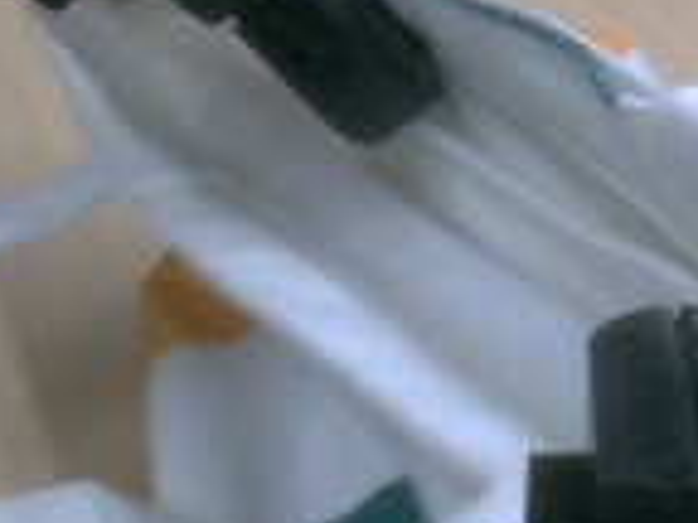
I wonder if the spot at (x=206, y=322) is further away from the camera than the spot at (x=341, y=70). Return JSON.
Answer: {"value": true}
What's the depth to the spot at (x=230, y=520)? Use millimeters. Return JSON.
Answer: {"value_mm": 295}
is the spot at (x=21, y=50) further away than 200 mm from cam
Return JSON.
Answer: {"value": true}
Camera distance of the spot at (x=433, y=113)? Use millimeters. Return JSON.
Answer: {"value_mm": 241}
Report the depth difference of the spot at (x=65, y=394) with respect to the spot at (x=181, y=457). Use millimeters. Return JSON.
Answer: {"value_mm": 90}
